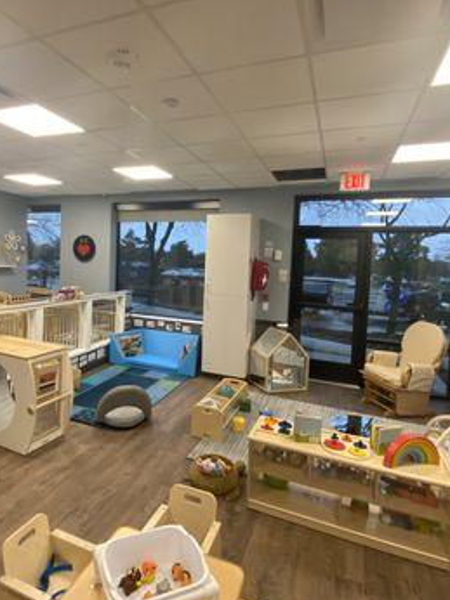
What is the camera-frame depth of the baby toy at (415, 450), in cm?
229.9
